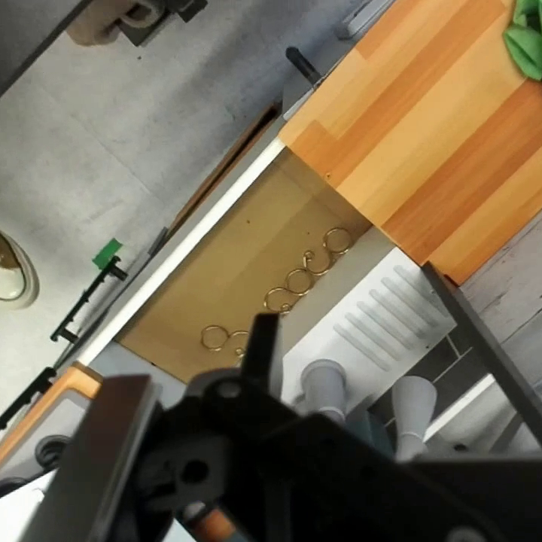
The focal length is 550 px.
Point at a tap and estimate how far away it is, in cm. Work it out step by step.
Position in the image: (415, 402)
Edges: (394, 418), (431, 418)
Size in pixels = 431 − 394 = 37 px
Actual size ≈ 3.7 cm
Distance = focal length × actual size ÷ size in pixels = 550 × 3.7 ÷ 37 = 55.0 cm
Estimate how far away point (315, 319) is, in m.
0.606
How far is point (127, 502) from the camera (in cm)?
8.4
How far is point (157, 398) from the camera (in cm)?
10.9
